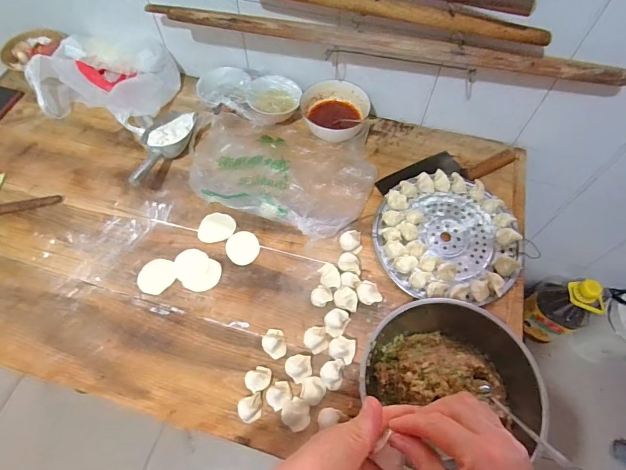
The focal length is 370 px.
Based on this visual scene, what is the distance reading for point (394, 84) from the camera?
782 millimetres

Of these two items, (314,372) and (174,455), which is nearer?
(314,372)

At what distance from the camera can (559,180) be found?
895 mm

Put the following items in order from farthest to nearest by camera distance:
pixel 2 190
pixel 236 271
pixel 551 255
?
pixel 551 255 > pixel 2 190 > pixel 236 271

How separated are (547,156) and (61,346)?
3.495 ft

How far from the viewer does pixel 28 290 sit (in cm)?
65.5

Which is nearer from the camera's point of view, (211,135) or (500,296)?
(500,296)

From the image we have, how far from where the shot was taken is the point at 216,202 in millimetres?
713

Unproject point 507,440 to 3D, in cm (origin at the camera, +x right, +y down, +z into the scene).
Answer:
(13.6, 14.3, 25.9)

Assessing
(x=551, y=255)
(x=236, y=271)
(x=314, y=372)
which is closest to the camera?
(x=314, y=372)

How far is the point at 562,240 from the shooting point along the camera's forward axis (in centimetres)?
106.2

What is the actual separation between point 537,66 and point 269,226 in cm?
53.4

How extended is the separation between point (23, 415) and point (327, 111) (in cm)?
137.5

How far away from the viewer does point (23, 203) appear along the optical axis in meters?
0.740

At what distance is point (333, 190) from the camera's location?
0.727 meters

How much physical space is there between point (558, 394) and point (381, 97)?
115.1cm

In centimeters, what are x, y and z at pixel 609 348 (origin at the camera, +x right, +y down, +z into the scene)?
(93.9, 36.0, 116.7)

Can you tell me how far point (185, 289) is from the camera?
25.39 inches

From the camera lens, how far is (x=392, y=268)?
65.8 centimetres

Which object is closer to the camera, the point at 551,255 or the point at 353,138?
the point at 353,138

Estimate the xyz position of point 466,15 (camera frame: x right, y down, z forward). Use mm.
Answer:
(237, -338, 573)

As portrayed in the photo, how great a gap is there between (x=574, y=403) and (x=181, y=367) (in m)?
1.278

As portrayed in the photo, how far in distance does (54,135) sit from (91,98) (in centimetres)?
11.5
